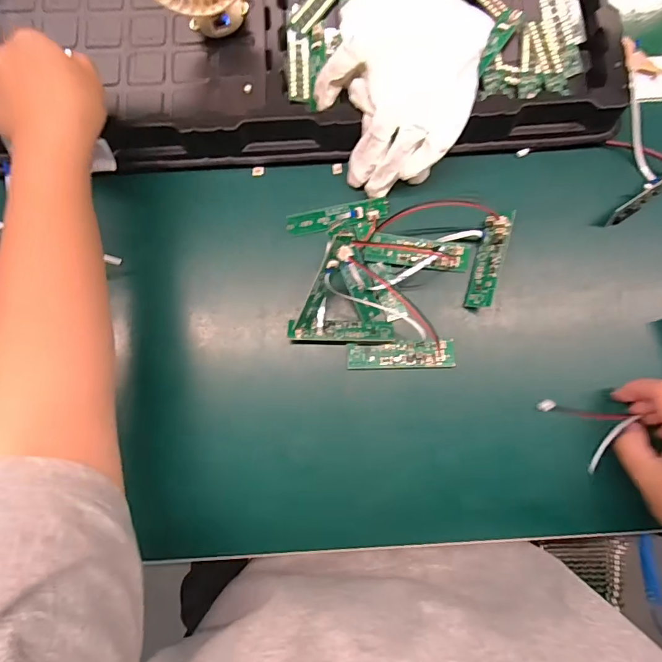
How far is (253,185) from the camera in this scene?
37.5 centimetres

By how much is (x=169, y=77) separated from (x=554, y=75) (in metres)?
0.325

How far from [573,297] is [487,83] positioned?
189 millimetres

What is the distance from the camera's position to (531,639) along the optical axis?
230 mm

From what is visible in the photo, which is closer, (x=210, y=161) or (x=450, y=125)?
(x=450, y=125)

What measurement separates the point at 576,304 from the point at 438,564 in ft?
0.747

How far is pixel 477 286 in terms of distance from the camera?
1.146ft

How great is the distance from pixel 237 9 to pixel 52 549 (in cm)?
40.6

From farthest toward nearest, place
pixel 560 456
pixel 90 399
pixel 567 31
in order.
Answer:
pixel 567 31 > pixel 560 456 > pixel 90 399

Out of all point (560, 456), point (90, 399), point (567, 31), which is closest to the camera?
point (90, 399)

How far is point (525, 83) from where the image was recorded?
0.364m

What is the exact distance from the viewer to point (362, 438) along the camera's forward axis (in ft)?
1.096

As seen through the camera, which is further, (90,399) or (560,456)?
(560,456)

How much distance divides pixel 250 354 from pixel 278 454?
8.1 cm

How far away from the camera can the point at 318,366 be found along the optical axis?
34.7 centimetres

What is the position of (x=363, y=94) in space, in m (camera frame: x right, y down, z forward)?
(0.025, -0.181, 0.336)

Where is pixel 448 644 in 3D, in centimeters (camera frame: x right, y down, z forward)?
(6.3, 17.0, 23.7)

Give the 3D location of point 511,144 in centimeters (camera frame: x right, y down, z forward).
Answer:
(15.0, -15.5, 36.6)

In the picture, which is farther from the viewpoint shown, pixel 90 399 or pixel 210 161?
pixel 210 161

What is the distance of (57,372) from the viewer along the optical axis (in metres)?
0.240

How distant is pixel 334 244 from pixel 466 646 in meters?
0.246

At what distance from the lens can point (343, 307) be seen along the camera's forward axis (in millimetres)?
362

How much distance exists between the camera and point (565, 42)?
368 millimetres
